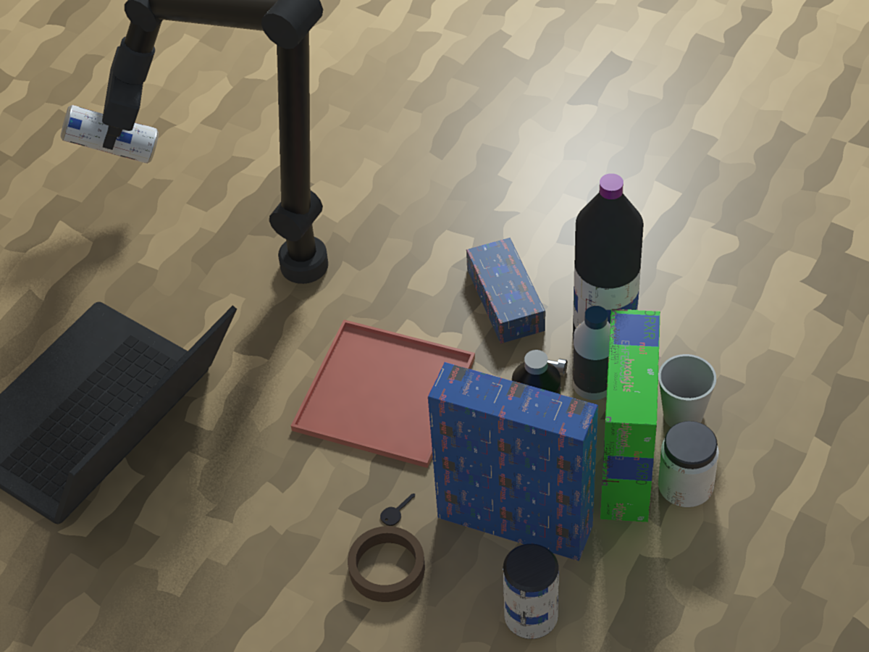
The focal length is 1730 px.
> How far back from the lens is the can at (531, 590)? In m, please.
2.03
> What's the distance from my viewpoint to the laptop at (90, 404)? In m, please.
2.37
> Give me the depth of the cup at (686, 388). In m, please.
2.32
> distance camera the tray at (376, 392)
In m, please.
2.37
